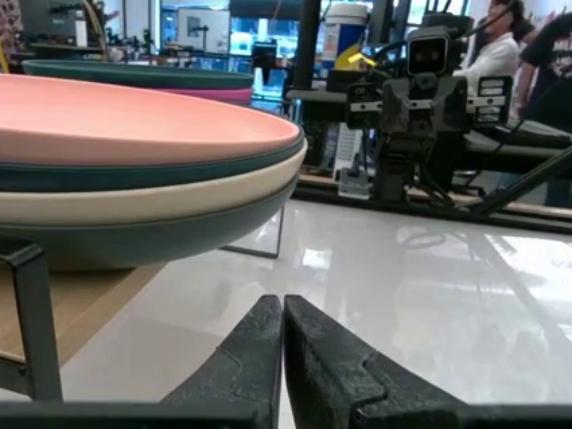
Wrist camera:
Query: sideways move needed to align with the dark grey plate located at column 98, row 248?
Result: 5.4 cm to the left
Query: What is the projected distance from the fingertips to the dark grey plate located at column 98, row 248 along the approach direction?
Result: 2.9 cm
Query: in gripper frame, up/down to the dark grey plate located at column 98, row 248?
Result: 0.9 cm up
